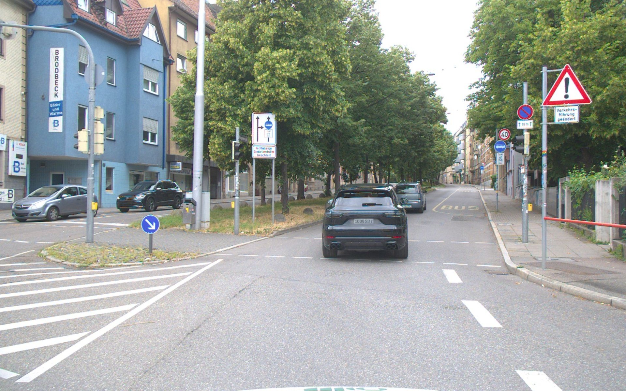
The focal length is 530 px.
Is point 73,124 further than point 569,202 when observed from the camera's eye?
Yes

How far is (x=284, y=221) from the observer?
19868 mm

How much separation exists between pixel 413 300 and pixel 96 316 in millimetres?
4290

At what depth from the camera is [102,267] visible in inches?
446

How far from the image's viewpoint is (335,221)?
11299mm

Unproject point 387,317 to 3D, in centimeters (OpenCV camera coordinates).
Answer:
(86, 149, 653)

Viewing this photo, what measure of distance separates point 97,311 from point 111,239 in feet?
31.0

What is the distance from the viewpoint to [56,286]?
8439mm

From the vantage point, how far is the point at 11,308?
6768mm

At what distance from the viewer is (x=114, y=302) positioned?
7.23m

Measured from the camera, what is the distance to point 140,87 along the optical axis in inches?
1347

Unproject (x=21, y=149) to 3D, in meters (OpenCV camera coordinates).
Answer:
(-16.15, -2.24, 28.65)

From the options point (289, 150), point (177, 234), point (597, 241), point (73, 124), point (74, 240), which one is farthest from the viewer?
point (73, 124)

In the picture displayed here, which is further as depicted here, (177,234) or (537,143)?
(537,143)

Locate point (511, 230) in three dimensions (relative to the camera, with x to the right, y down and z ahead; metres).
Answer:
(6.56, 1.23, 17.84)

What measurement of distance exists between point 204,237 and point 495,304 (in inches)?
433

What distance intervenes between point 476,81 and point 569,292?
966 inches

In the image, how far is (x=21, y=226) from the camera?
19.8 metres

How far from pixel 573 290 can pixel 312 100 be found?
13679mm

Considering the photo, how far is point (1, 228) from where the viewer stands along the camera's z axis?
1890 cm

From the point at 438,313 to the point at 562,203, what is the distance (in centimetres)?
1528

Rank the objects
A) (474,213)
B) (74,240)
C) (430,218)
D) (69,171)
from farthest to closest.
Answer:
(69,171) → (474,213) → (430,218) → (74,240)

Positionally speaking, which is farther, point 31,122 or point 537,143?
point 31,122
